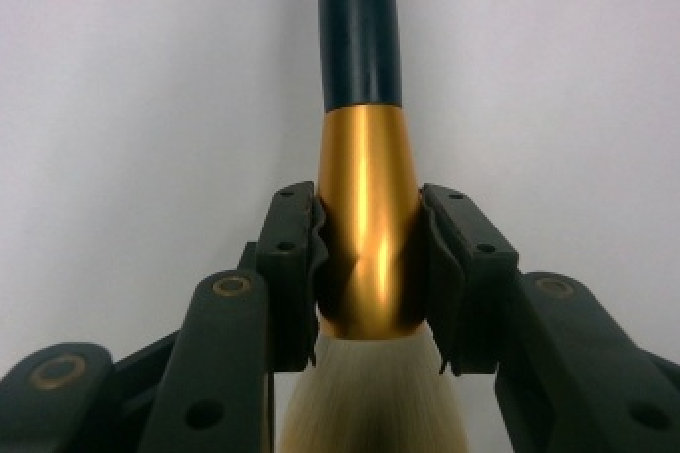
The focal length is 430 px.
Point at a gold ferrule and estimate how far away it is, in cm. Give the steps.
Pixel: (370, 283)
Opposite edges: (371, 106), (371, 338)
Size in the image = 338 − 106 = 232 px
Real size ≈ 4.5 cm
Distance from the camera = focal length × real size / size in the image = 430 × 4.5 / 232 = 8.3 cm
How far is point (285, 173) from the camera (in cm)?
13.4
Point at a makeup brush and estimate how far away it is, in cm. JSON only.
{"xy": [372, 424], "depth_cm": 7.9}
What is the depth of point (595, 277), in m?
0.135
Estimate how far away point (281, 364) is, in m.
0.078
